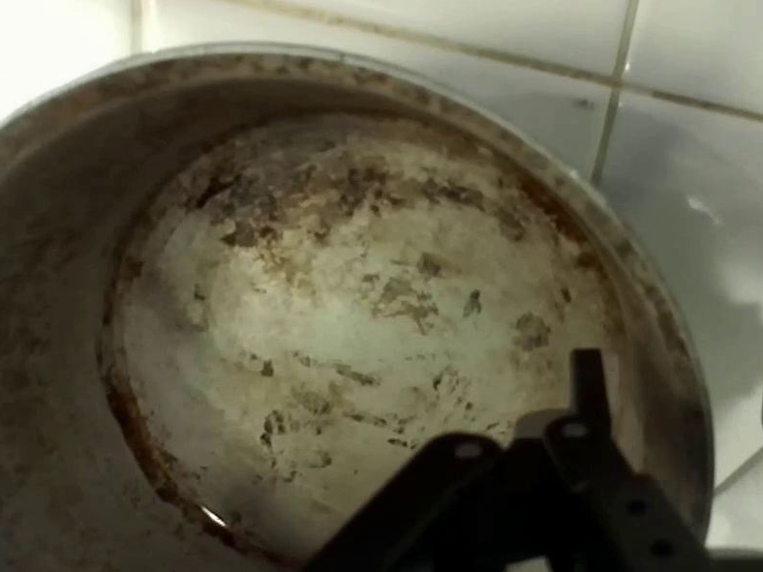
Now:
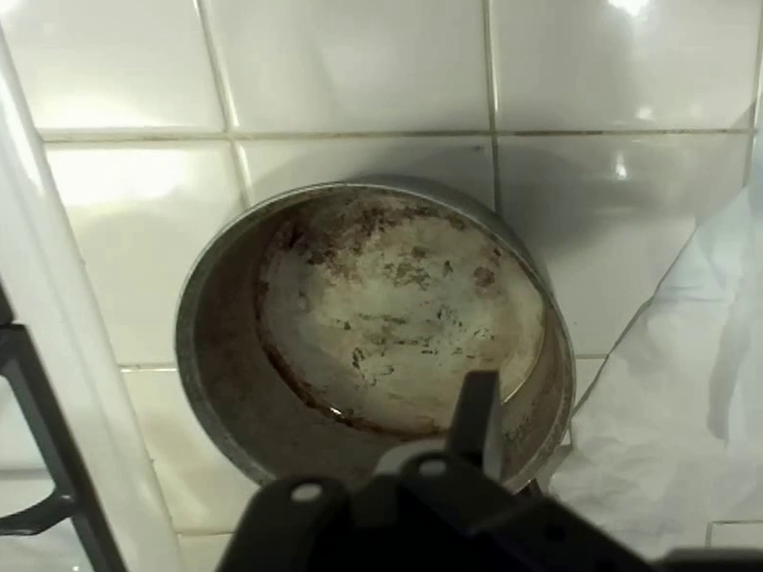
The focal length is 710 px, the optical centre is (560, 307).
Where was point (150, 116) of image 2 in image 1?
out of view
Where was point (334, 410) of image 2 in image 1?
[207, 512]
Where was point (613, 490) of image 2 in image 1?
out of view
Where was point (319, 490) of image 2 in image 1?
on the gripper
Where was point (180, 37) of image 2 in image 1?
out of view
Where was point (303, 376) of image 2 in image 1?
[166, 440]
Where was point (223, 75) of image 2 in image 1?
out of view
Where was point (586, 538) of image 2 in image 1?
on the gripper
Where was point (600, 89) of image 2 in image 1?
out of view
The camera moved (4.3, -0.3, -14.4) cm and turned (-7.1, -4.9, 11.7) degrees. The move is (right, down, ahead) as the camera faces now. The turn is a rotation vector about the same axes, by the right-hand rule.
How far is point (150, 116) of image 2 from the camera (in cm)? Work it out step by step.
Same point in image 1: out of view, so can't triangulate
Depth by eye ≈ 30.2 cm
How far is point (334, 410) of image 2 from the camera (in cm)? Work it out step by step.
Same point in image 1: (207, 512)
Lens distortion: small
Corrected for the turn = (207, 512) rotated by (7.1, 4.9, -11.7) degrees = (326, 471)
Shift in y = 471 - 410 = 61 px
Pixels from centre = 471 - 307 = 164 px
Depth = (focal length * move down - pixels from centre * move ahead) / shift = (710 * (-0.3) - 164 * (-14.4)) / 61 = (-213 - (-2361.6)) / 61 = 2148.6 / 61 = 35.2 cm
